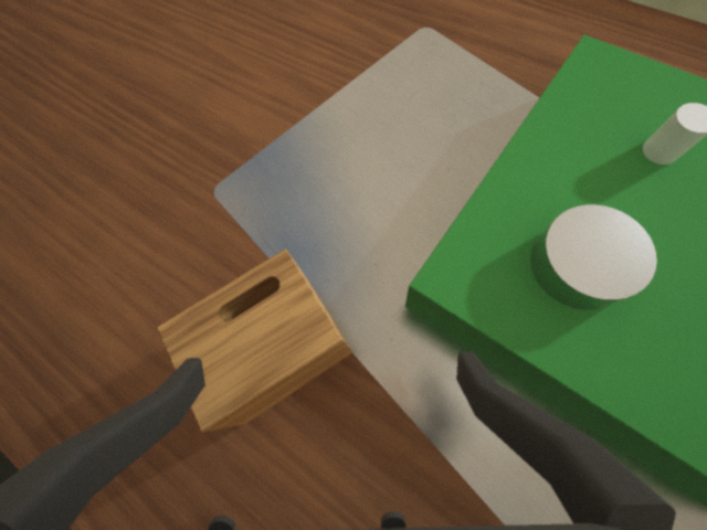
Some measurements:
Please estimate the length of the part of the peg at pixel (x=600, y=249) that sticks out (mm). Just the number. 20
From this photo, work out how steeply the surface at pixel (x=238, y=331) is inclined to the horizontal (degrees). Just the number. 0
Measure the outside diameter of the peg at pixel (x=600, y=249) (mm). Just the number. 48
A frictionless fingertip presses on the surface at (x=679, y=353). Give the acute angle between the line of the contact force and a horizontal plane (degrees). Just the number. 90
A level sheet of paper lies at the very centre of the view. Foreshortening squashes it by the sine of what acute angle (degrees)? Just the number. 69
